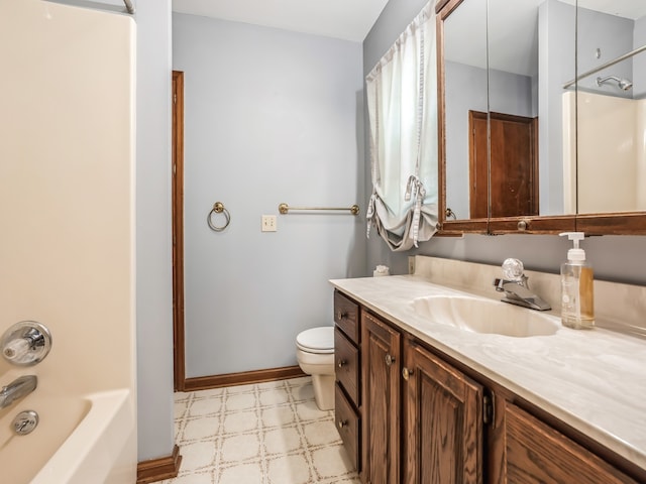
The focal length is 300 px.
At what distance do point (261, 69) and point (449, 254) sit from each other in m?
1.83

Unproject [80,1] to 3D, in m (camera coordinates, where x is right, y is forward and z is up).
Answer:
(-0.96, 1.20, 0.95)

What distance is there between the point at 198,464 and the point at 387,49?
104 inches

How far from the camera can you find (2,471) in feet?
3.06

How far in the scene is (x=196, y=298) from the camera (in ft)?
6.90

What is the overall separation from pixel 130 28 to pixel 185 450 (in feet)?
6.21

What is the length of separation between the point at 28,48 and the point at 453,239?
1814mm

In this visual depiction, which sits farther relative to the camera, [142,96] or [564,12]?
[142,96]

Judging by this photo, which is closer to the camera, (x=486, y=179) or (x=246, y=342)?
(x=486, y=179)

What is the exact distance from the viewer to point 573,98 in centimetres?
87

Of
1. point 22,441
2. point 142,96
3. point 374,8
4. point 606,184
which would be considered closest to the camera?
point 606,184

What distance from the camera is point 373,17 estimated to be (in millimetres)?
2121

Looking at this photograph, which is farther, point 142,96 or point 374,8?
point 374,8

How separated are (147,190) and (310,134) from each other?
4.36 feet

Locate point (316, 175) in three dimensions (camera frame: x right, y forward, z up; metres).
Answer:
(-0.05, 2.33, 0.51)

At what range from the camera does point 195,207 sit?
2.09 metres

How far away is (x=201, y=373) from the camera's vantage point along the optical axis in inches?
83.7

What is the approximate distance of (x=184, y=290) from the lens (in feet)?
6.79

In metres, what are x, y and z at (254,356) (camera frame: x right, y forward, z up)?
(-0.50, 2.22, -0.85)

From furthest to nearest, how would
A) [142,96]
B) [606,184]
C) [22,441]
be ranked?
[142,96] → [22,441] → [606,184]

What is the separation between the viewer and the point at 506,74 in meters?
1.14

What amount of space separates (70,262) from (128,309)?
25 centimetres

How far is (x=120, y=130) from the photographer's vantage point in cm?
108
